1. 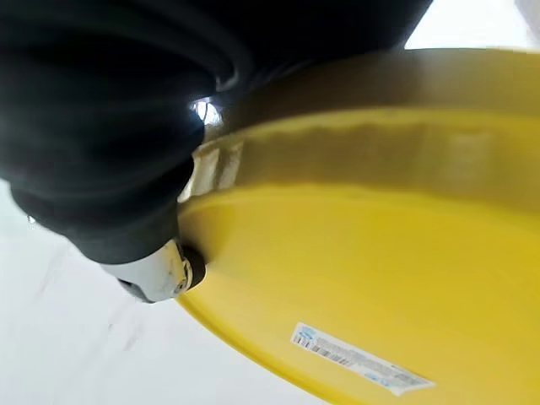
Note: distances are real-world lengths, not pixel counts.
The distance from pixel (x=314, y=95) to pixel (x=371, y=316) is 0.11 m.
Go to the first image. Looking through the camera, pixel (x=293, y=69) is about 0.07 m away.
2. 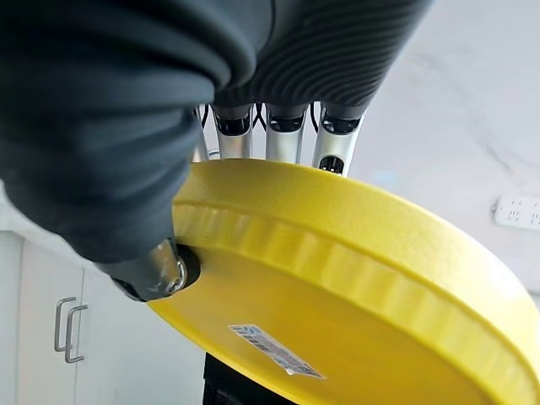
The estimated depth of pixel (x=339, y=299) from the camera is 0.07 m.
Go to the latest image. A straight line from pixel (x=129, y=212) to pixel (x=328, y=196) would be 0.06 m long.
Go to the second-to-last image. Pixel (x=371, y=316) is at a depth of 0.13 m.
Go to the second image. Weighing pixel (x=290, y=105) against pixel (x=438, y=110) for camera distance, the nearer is pixel (x=290, y=105).
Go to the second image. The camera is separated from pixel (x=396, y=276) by 0.07 m.
